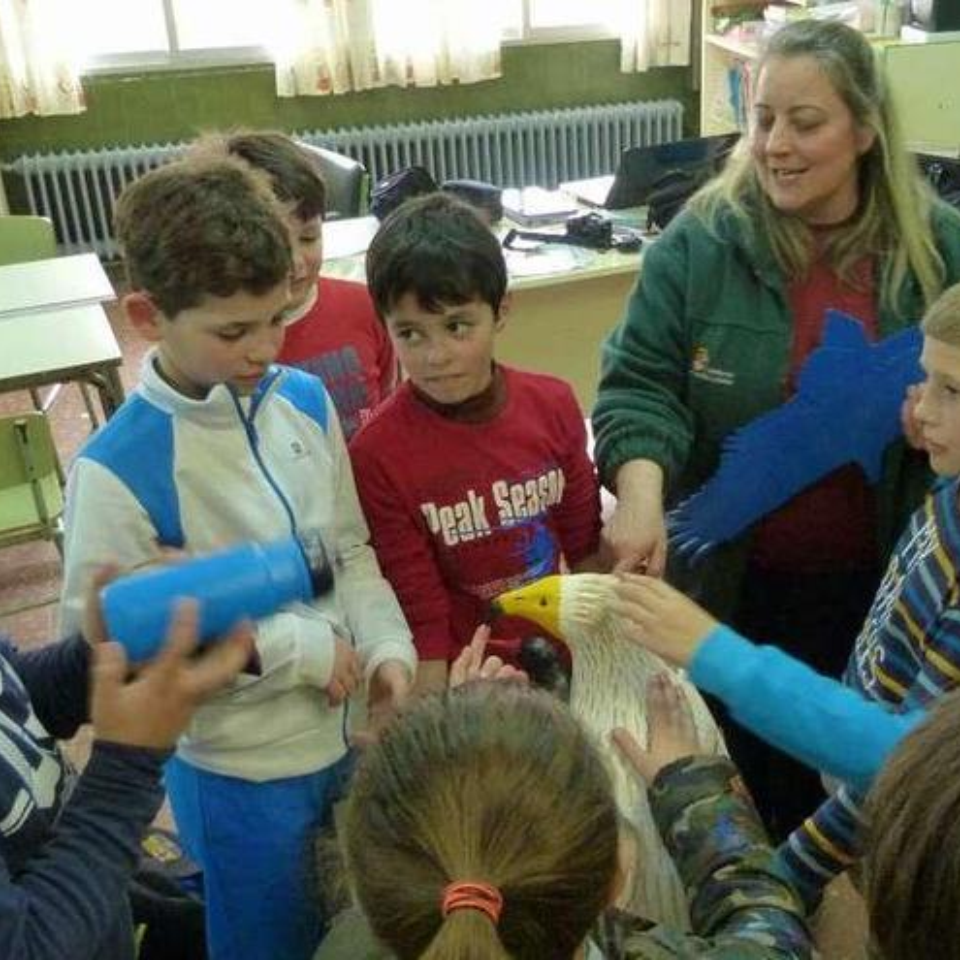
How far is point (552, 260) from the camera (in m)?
3.445
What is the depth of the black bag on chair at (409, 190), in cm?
354.7
